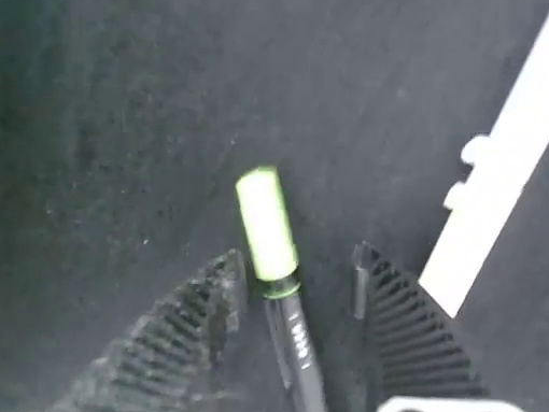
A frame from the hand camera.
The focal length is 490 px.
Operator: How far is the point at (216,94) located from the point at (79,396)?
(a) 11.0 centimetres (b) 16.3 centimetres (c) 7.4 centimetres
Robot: c
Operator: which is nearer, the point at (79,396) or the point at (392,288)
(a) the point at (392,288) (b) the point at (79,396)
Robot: b
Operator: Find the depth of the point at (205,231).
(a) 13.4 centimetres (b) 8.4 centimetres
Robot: a
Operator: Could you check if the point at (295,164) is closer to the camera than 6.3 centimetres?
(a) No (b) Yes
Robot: a
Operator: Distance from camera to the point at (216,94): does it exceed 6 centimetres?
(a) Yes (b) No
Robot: a
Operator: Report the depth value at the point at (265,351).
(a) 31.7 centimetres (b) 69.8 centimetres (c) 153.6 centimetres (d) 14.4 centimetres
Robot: d
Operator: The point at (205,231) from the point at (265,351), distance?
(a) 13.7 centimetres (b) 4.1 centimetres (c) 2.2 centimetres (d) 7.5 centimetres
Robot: b
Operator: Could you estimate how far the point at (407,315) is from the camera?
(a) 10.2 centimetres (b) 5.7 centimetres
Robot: a
